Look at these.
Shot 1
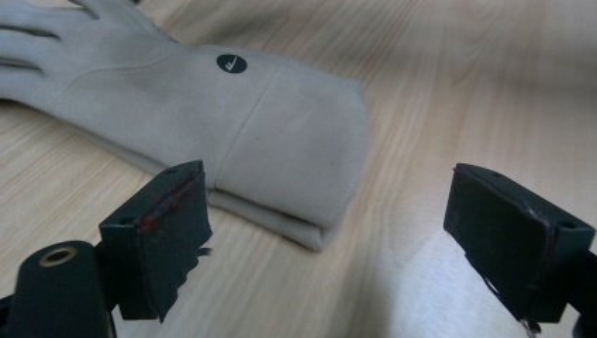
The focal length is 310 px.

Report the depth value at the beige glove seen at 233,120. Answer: 5.1in
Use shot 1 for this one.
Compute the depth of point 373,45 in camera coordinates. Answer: 8.3in
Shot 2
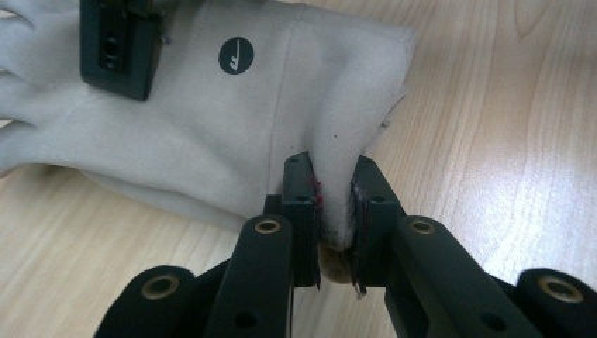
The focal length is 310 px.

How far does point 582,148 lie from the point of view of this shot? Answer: 5.1in
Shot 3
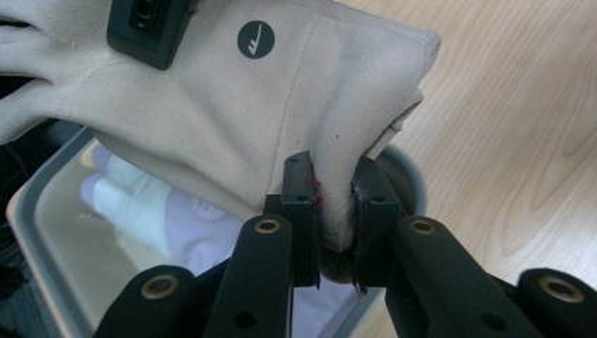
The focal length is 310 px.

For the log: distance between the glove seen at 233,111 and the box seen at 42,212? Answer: 8.9in
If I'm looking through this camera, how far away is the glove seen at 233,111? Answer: 5.3in
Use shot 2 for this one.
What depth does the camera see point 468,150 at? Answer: 5.5in
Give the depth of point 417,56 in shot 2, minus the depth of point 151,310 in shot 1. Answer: 4.0in
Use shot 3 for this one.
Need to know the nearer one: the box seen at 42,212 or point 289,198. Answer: Point 289,198
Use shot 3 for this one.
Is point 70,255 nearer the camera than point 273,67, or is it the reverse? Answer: Point 273,67
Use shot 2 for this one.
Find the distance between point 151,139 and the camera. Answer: 5.4in
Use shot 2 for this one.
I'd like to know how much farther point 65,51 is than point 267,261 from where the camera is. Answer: 3.3in
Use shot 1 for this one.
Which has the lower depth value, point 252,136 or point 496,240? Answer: Point 496,240
